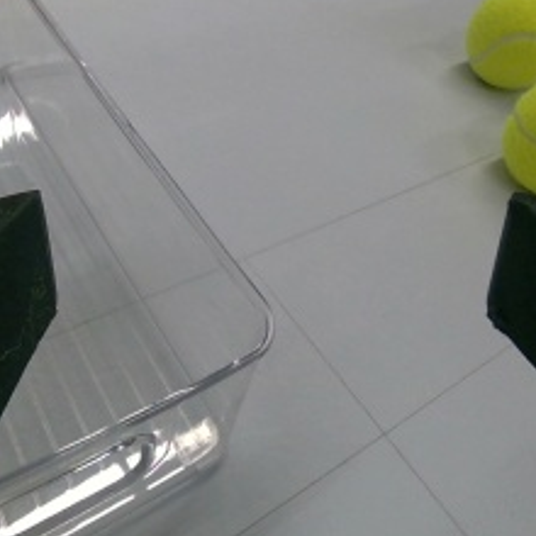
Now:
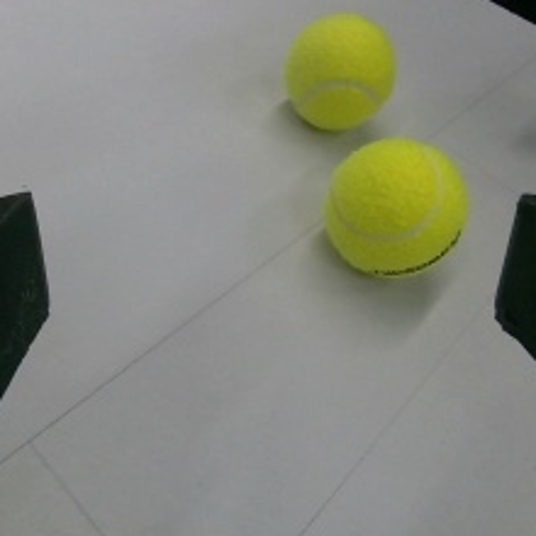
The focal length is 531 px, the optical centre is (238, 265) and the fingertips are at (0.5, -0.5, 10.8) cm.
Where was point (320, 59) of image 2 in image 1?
[508, 13]
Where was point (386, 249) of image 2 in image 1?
out of view
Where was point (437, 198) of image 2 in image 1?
out of view
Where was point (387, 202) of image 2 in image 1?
out of view
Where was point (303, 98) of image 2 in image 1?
[484, 52]
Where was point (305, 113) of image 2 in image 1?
[482, 70]
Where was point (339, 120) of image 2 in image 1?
[517, 77]
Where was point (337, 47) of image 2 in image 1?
[527, 3]
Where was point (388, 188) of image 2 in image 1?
out of view
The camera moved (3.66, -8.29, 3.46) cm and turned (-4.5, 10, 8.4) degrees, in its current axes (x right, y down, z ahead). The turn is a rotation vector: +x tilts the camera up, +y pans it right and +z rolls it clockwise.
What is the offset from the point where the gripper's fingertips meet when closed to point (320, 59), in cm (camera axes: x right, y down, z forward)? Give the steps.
Same point in image 1: (508, 13)
Lens distortion: small
Corrected for the turn = (508, 13) rotated by (4.5, -10, -8.4) degrees = (368, -52)
Shift in y = -52 - 59 = -111 px
Pixels from centre = -52 - 265 = -317 px
Depth = (focal length * move down - pixels from centre * move ahead) / shift = (531 * (-8.29) - (-317) * 3.46) / (-111) = (-4401.99 - (-1096.82)) / (-111) = -3305.17 / (-111) = 29.8 cm
Right of the camera = (x - centre x) * depth / focal length = (320 - 238) * 29.8 / 531 = 4.6 cm
Down from the camera = (y - centre y) * depth / focal length = (59 - 265) * 29.8 / 531 = -11.6 cm
Offset = (right, down, depth) - fingertips = (4.6, -11.6, 29.8) - (0.5, -0.5, 10.8) = (4.1, -11.1, 19.0) cm
Between the fingers? no
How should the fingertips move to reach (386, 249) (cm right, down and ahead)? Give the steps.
Same point in image 1: out of view, so can't triangulate
Depth: about 23.5 cm
Right of the camera = (x - centre x) * depth / focal length = (386 - 238) * 23.5 / 531 = 6.5 cm
Down from the camera = (y - centre y) * depth / focal length = (249 - 265) * 23.5 / 531 = -0.7 cm
Offset = (right, down, depth) - fingertips = (6.5, -0.7, 23.5) - (0.5, -0.5, 10.8) = (6.0, -0.2, 12.7) cm
Between the fingers? no
